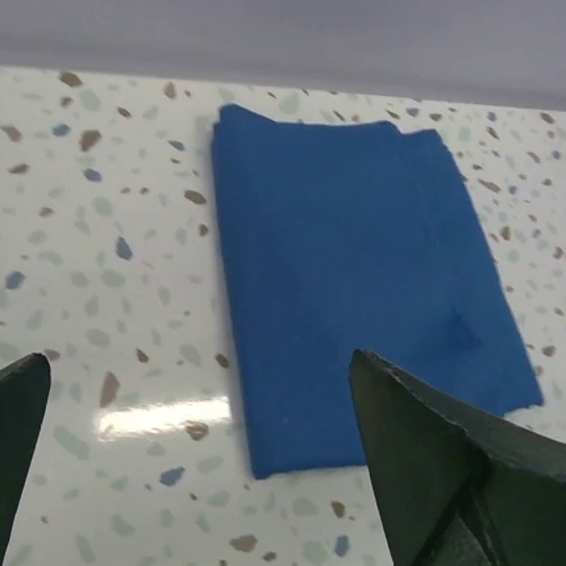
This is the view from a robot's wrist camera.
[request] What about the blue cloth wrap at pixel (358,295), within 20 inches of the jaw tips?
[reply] Yes.
